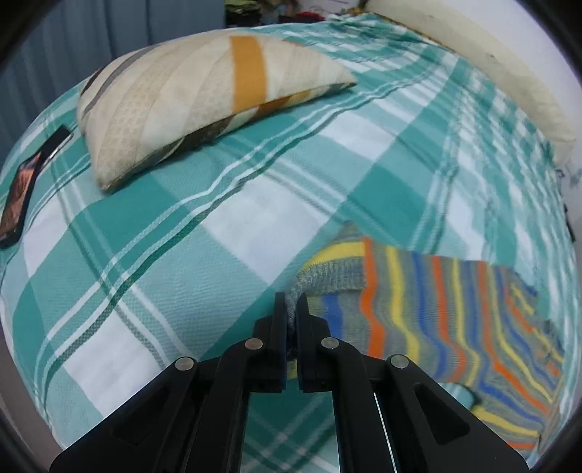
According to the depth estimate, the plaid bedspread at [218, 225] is 16.9 centimeters from the camera.
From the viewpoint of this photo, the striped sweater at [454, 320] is 14.5 centimeters away.
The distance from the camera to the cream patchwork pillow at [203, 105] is 17.5 centimeters.
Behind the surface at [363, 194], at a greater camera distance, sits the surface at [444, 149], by 8.3 centimeters.
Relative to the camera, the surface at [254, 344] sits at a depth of 7.6 centimeters.
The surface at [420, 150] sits 25.5 centimeters from the camera.
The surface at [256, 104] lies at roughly 20.5 centimeters from the camera.
